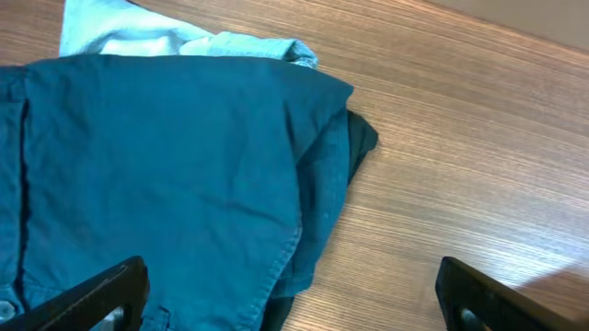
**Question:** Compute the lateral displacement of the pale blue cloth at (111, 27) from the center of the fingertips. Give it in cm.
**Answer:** About 15.8 centimetres left, I think.

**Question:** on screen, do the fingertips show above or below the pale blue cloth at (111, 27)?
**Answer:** The fingertips appear below the pale blue cloth at (111, 27) in the image.

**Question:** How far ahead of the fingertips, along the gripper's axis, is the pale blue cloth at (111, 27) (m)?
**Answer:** Still 0.211 metres.

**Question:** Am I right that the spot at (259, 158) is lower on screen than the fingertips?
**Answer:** No.

